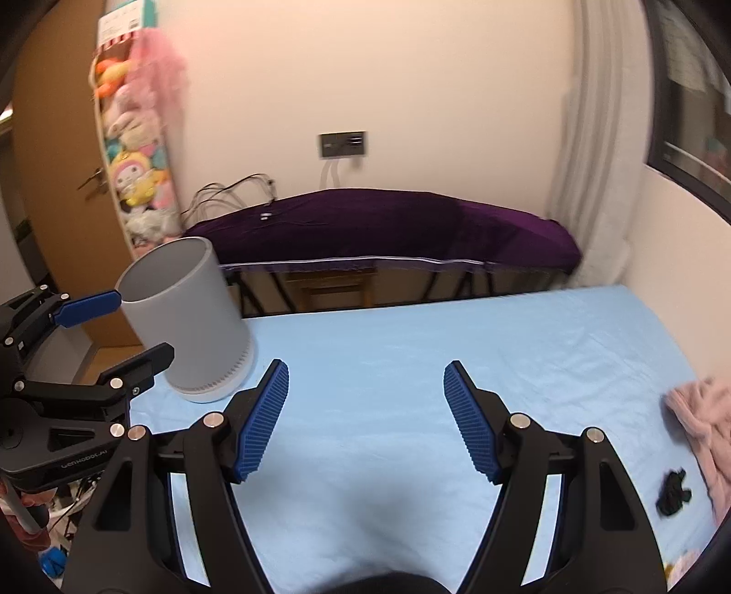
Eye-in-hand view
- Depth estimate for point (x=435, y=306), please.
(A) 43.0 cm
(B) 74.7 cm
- (B)
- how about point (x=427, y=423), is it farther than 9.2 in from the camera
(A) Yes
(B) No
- (A)
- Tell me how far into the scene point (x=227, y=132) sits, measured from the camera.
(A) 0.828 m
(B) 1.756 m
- (A)
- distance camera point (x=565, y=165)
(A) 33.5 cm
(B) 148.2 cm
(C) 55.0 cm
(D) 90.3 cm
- (D)
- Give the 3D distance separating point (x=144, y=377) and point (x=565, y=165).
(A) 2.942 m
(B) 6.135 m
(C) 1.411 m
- (C)
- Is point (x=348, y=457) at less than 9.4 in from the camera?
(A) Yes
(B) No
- (B)
